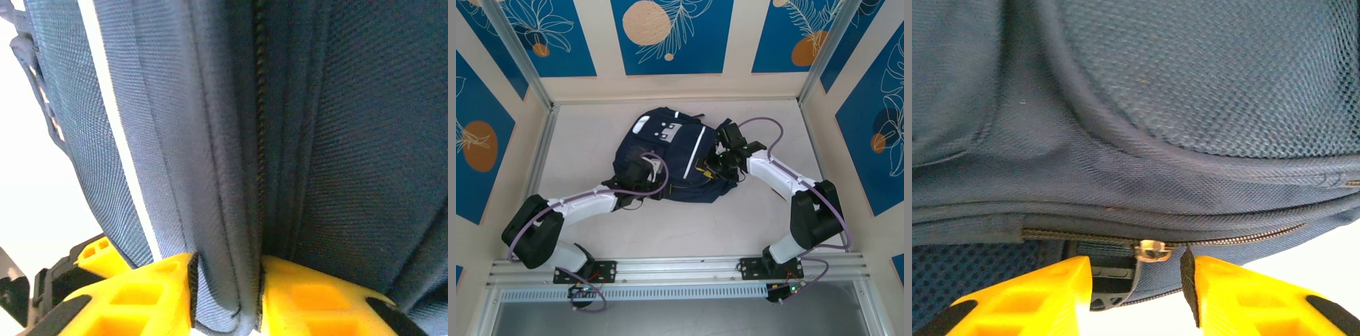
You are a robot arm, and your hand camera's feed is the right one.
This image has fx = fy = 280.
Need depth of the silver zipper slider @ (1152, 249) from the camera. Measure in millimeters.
104 mm.
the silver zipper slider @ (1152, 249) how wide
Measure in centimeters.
1.5 cm.
